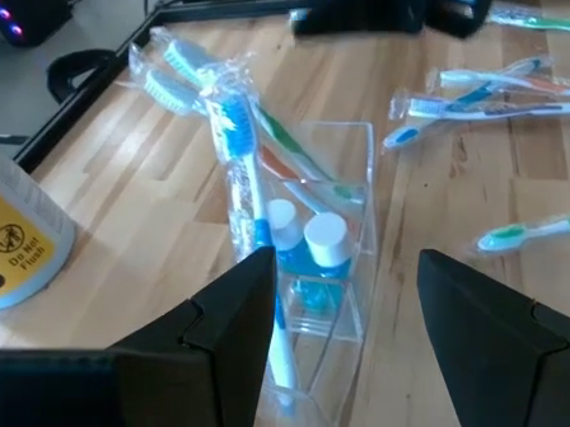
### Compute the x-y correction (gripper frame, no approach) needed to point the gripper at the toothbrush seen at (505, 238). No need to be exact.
Right: 0.12 metres, down: 0.06 metres

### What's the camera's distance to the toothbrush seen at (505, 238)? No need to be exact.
0.28 metres

